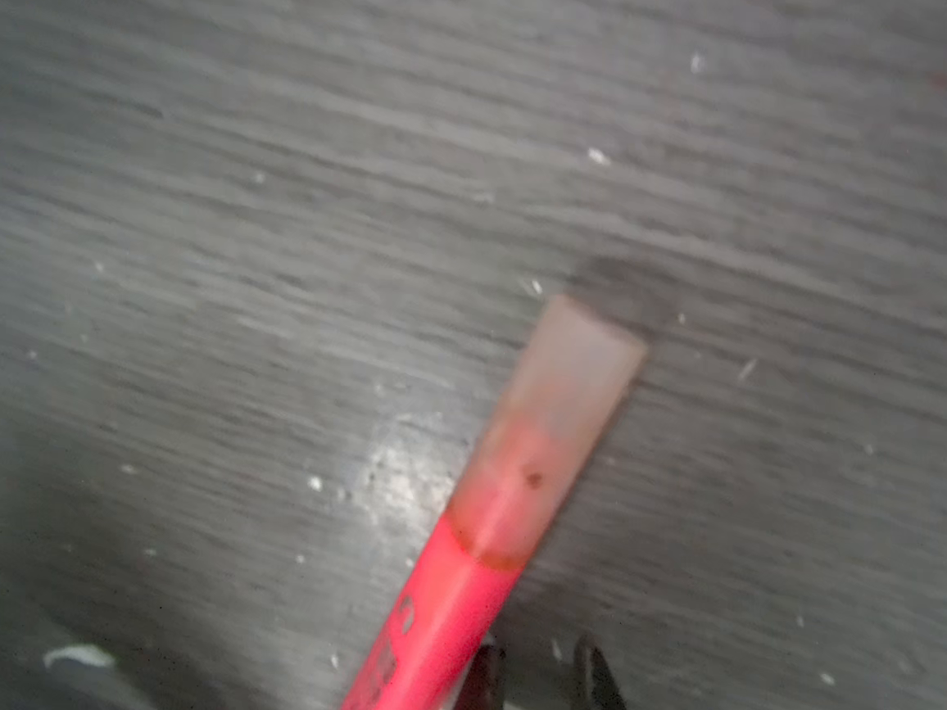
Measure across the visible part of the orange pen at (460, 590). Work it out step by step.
Real span ~ 1.5 cm
Endpoints: (415, 566), (497, 611)
Span in the image = sqrt((497 - 415)**2 + (611 - 566)**2) = 94 px
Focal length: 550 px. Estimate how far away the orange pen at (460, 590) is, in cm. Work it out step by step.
Distance from the camera = focal length * real span / span in the image = 550 * 1.5 / 94 = 8.8 cm
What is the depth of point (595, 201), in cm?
8.1
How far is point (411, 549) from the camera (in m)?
0.096
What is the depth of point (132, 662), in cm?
10.8
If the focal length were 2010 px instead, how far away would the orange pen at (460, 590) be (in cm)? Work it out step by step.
Distance from the camera = focal length * real span / span in the image = 2010 * 1.5 / 94 = 32.1 cm
